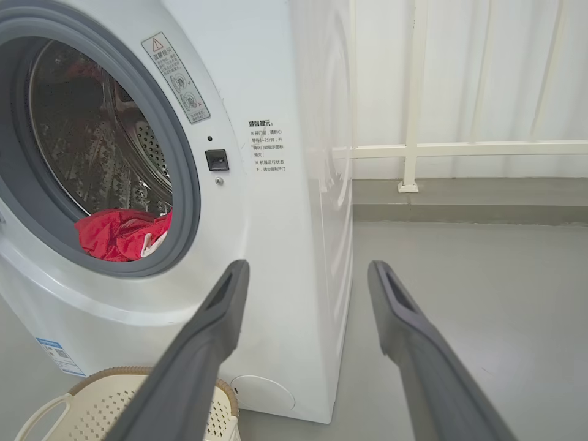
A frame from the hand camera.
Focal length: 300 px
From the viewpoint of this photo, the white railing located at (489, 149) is 111 centimeters away.
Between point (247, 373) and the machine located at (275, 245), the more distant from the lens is point (247, 373).
